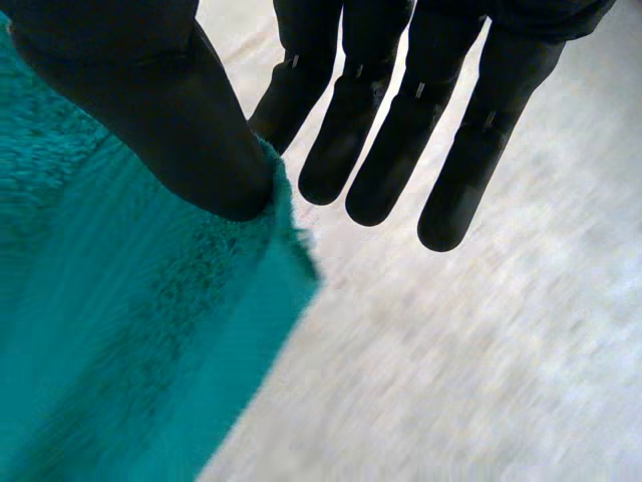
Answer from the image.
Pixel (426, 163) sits 0.670 metres from the camera.
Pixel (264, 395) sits 0.496 metres from the camera.
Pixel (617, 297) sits 0.682 metres from the camera.
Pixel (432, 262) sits 0.613 metres from the camera.
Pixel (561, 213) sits 0.706 metres from the camera.
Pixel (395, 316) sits 0.572 metres from the camera.
